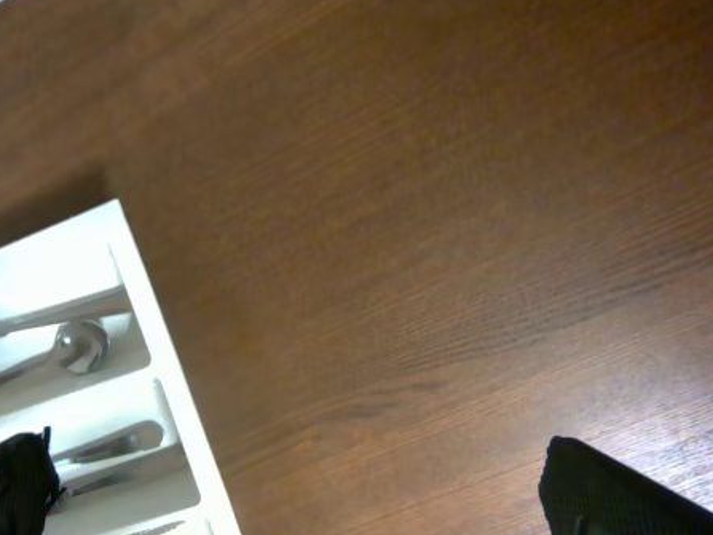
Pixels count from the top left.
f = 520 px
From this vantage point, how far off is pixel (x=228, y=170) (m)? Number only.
0.381
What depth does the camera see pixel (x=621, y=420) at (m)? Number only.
0.377
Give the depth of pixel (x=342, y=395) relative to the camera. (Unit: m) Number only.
0.383
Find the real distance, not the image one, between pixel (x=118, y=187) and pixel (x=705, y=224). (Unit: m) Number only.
0.416
